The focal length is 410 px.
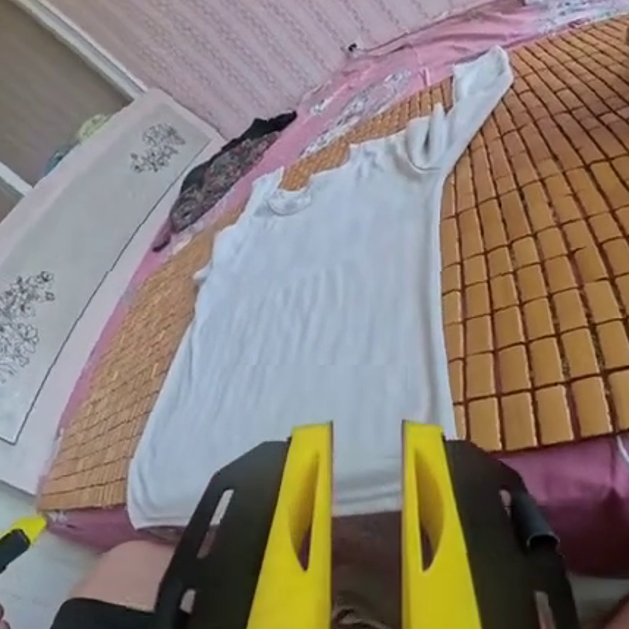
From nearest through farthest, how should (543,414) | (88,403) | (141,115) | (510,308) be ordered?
(543,414), (510,308), (88,403), (141,115)

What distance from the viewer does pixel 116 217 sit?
4.999ft

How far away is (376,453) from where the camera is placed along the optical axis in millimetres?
281

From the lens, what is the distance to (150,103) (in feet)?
6.225

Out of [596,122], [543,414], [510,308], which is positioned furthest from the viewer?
[596,122]

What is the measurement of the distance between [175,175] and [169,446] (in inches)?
62.68

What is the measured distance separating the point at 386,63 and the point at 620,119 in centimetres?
107.1

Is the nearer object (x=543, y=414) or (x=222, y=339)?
(x=543, y=414)

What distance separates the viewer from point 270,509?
80 millimetres

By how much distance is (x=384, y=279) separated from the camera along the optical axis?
1.363ft

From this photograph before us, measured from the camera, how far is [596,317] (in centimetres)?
23.6

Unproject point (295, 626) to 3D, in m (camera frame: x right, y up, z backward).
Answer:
(-0.004, -0.050, -0.054)

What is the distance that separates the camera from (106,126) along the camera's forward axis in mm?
1676

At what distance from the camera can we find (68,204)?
1407 millimetres

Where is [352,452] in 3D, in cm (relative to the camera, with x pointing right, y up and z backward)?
(2.8, -10.3, -29.8)

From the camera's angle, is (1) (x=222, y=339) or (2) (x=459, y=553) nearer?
(2) (x=459, y=553)

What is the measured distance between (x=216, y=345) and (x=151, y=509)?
240mm

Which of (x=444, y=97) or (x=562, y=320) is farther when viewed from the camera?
(x=444, y=97)

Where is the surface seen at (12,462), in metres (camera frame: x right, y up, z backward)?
(-0.867, -0.351, -0.940)

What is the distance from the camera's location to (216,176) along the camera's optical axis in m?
1.395

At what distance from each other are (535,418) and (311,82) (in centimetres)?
204.0

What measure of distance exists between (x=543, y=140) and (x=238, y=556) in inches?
19.92

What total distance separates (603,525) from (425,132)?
55.1cm
